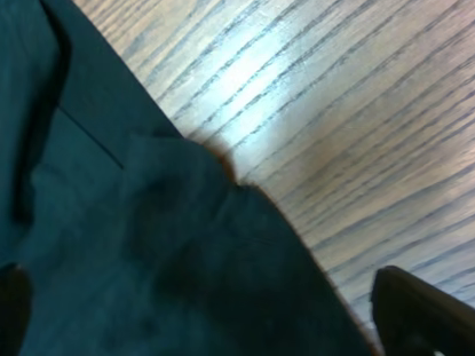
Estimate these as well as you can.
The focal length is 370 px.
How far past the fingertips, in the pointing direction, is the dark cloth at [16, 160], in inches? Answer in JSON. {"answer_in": 3.8}
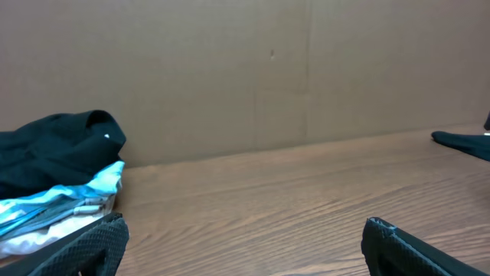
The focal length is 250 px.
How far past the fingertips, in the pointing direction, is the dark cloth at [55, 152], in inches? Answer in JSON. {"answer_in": 10.4}
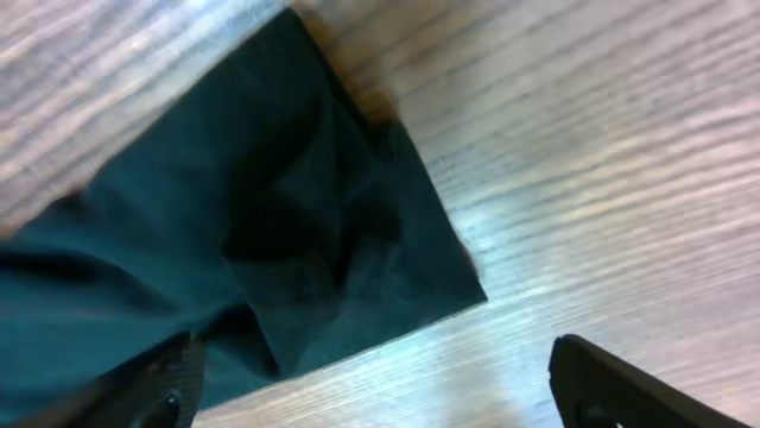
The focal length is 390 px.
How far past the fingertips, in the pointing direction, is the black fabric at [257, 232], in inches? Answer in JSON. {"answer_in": 2.9}
